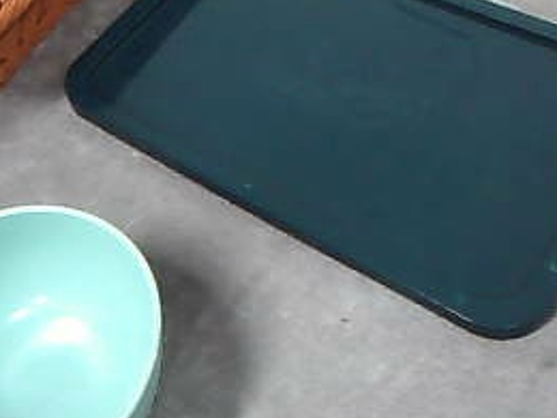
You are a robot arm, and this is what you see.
Camera-to-pixel [191, 204] range?
Options: 45.1 centimeters | 31.9 centimeters
45.1 centimeters
Camera-to-pixel [187, 50] range?
Options: 75.3 centimeters | 50.0 centimeters
50.0 centimeters
Camera-to-pixel [273, 198] range?
Options: 24.0 centimeters | 80.8 centimeters | 44.0 centimeters
44.0 centimeters
Camera-to-pixel [9, 395] range?
Options: 139.4 centimeters | 259.4 centimeters | 74.9 centimeters | 40.3 centimeters
40.3 centimeters
Camera-to-pixel [176, 118] range?
Options: 23.0 centimeters | 47.4 centimeters | 97.7 centimeters | 201.1 centimeters
47.4 centimeters
Camera-to-pixel [311, 151] range?
Options: 45.3 centimeters | 22.6 centimeters
45.3 centimeters
At what distance from the camera does pixel [41, 344] appear?
Options: 24.8 centimeters | 14.9 centimeters | 9.0 centimeters | 41.2 centimeters
41.2 centimeters
Next, the distance between pixel [9, 395] and pixel [191, 204].
Options: 23.9 centimeters | 11.6 centimeters
11.6 centimeters
